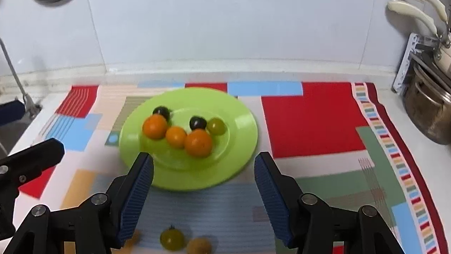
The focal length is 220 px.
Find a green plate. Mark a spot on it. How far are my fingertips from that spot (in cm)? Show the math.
Where the fingertips would meet: at (205, 157), depth ≈ 12.9 cm
Green plate: at (178, 171), depth ≈ 28.8 cm
Ahead = object depth − fingertip depth = 28.8 − 12.9 = 15.9 cm
Right of the fingertips ≈ -3.7 cm
Down from the fingertips ≈ 6.5 cm
Distance = √(ahead² + right² + down²) = √(15.9² + (-3.7)² + 6.5²) = 17.6 cm
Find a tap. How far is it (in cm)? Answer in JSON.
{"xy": [31, 108], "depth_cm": 43.4}
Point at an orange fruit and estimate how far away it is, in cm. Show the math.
Pixel: (197, 142)
Opposite edges: (184, 143), (212, 143)
Size in pixels = 212 − 184 = 28 px
Actual size ≈ 3.8 cm
Distance from the camera = focal length × actual size / size in pixels = 220 × 3.8 / 28 = 29.9 cm
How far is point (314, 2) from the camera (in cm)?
34.5
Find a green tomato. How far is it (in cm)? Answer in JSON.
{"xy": [215, 126], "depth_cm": 33.4}
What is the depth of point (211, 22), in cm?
39.1
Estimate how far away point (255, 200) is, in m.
0.25
